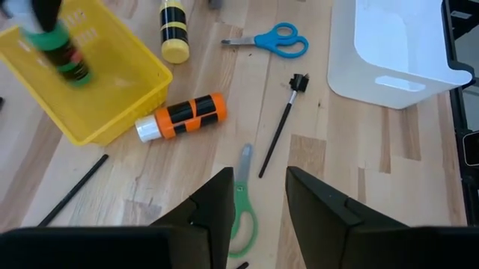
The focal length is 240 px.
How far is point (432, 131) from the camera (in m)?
0.331
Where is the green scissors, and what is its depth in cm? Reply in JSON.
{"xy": [243, 208], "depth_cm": 26.8}
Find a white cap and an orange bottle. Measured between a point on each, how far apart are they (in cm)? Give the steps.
White cap: at (147, 125), depth ~ 25.7 cm
Orange bottle: at (178, 119), depth ~ 26.1 cm
Difference in the image plane ~ 3.3 cm
Depth difference = 26.1 - 25.7 = 0.4 cm
Total distance = sqrt(difference in the image plane**2 + depth difference**2) = sqrt(3.3**2 + 0.4**2) = 3.3 cm
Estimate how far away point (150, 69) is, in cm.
27.4
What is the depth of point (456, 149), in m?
0.326
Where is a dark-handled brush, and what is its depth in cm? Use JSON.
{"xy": [298, 82], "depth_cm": 32.6}
